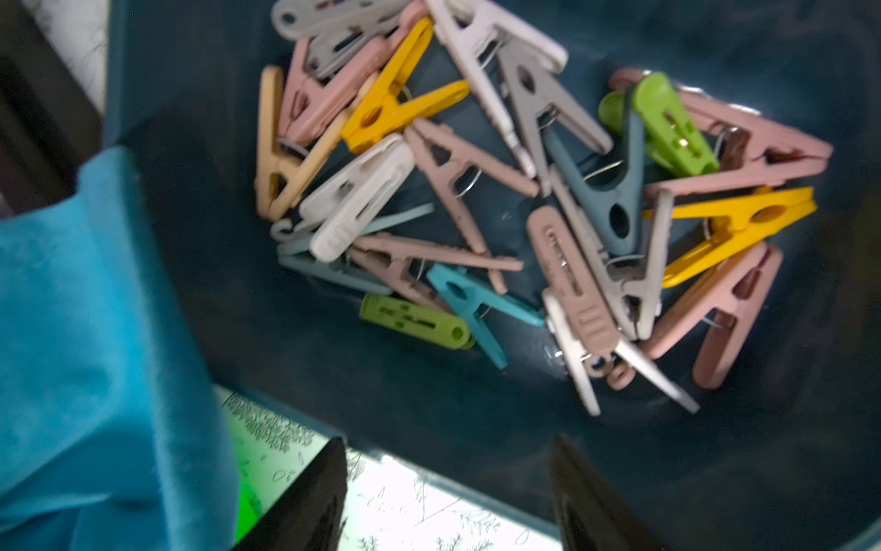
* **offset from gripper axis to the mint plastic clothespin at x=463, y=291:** 0.008 metres right / 0.018 metres up.
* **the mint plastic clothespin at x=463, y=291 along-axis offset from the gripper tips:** 0.064 metres.
